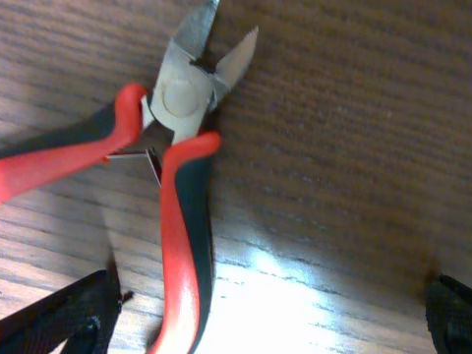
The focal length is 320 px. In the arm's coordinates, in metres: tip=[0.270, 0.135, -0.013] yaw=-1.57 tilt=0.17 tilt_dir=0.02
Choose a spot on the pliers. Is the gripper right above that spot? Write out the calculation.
Pliers: at (9, 172)
Where the gripper would land: (271, 288)
Offset right in the image ~ -0.066 m
Offset up in the image ~ 0.037 m
Image right, in the arm's axes = (cos(yaw), sin(yaw)) = (cos(-1.57), sin(-1.57)) = (0.001, -1.000)
Image up, in the arm's axes = (-sin(yaw), cos(yaw)) = (1.000, 0.001)
Move = offset right * image right + offset up * image up = -0.066 * (0.001, -1.000) + 0.037 * (1.000, 0.001) = (0.037, 0.066) m
Goal = tip + move = (0.270, 0.135) + (0.037, 0.066) = (0.307, 0.201) m
Distance to move = sqrt(0.037**2 + 0.066**2) = 0.076 m
Lined up (within 0.02 m)? 0.076 >= 0.02, so no
